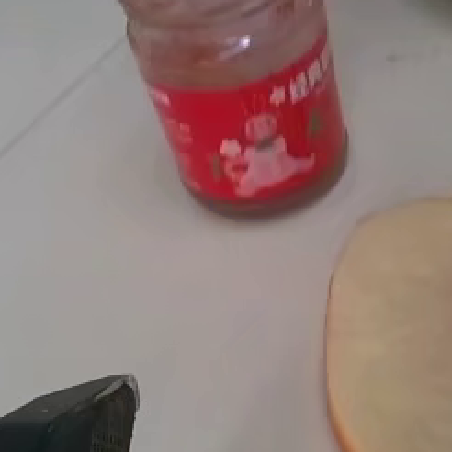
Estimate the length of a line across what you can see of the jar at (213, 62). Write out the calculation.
Real span ≈ 5.3 cm
Endpoints: (147, 84), (325, 25)
Span in the image = √((325 − 147)² + (84 − 25)²) = 188 px
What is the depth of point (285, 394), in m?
0.197
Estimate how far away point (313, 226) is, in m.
0.234
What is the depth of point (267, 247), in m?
0.232
